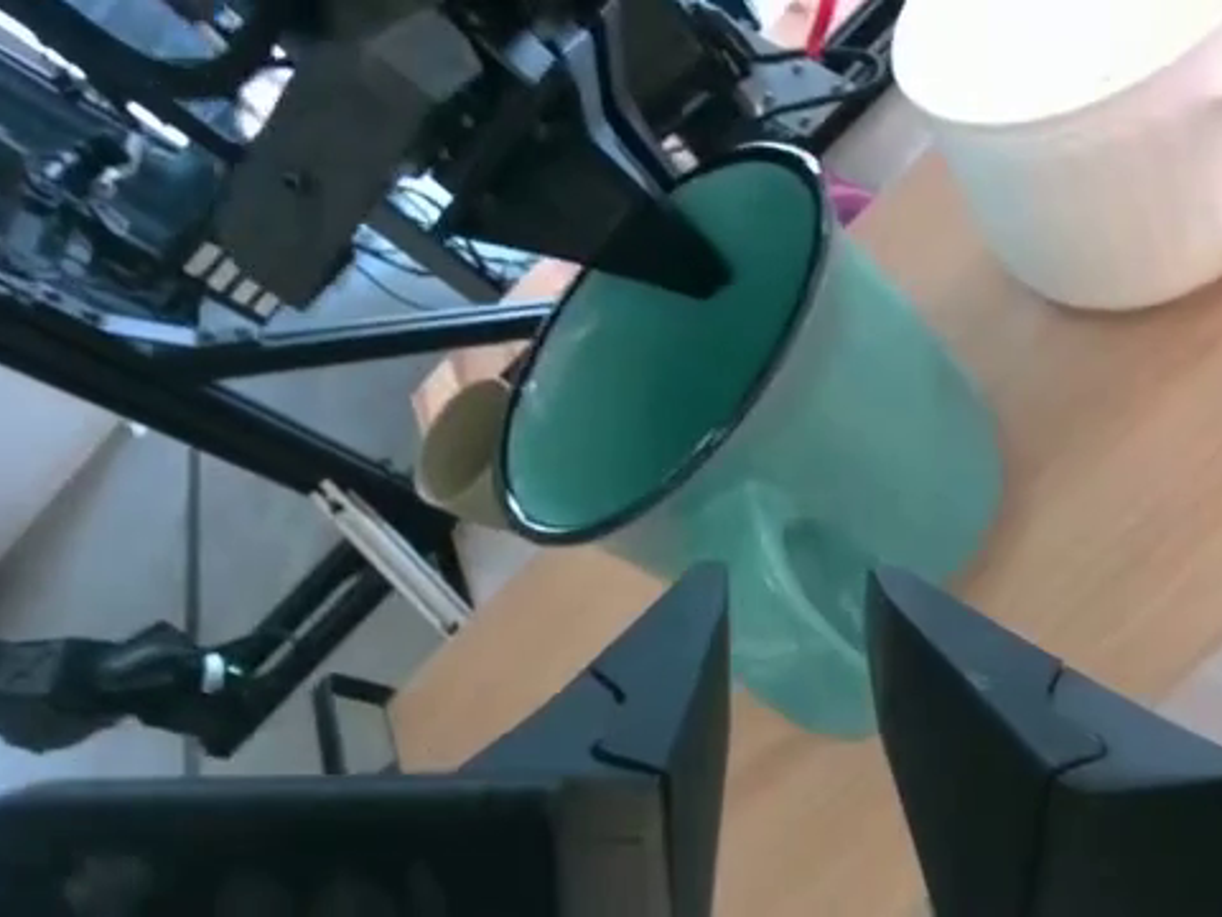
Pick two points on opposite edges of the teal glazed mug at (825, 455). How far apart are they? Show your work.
True size ≈ 13.5 cm
Endpoints: (575, 284), (972, 556)
Size in the image = sqrt((972 - 575)^2 + (556 - 284)^2) = 481 px
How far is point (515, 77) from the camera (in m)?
0.183
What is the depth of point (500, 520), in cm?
44.4
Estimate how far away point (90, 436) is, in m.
3.071
